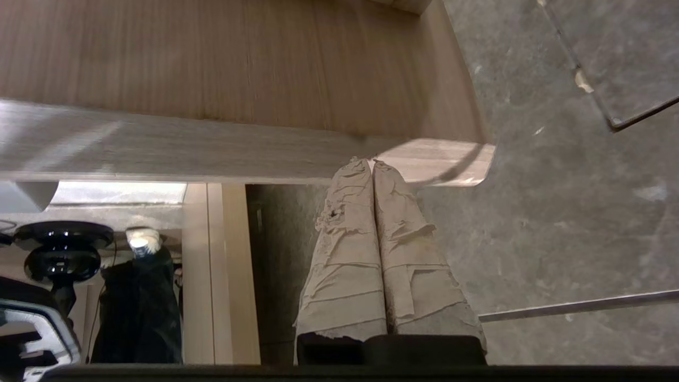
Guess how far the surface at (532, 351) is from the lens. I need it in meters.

Relative to the camera, the surface at (532, 351) sits at a depth of 0.224 meters.

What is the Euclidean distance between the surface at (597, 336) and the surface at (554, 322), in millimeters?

As the crow flies, the surface at (597, 336) to the surface at (554, 322) is 23 millimeters.

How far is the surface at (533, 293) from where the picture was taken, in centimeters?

Along the camera's viewing axis, the surface at (533, 293) is 22.4 centimeters out.

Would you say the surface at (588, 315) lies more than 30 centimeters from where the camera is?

No.

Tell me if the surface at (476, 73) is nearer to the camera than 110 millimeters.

No.

